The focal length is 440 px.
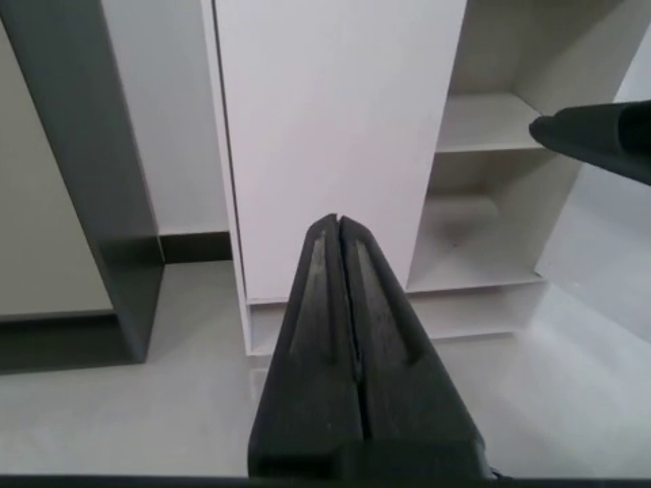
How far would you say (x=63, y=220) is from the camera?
0.508 meters

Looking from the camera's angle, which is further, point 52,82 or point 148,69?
point 148,69

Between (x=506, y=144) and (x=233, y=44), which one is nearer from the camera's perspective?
(x=233, y=44)

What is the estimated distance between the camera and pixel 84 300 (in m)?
0.589

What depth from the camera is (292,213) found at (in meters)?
0.553

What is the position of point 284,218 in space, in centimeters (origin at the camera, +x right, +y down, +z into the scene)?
(-5.3, -3.2, 55.5)

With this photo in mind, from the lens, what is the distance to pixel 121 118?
0.668 m

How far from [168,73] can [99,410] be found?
0.518 meters

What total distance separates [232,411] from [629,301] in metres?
0.574

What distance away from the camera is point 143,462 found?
0.575m

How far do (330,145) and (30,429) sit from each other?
578 mm

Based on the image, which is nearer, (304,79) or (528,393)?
(304,79)

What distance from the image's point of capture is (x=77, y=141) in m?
0.502

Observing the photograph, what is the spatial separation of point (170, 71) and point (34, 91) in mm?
276

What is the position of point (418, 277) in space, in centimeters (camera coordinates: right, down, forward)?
(14.3, 5.2, 69.4)

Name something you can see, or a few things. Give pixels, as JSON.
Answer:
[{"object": "black slippers", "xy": [629, 136]}]

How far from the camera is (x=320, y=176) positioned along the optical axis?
0.526 meters

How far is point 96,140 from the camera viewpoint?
1.849 feet
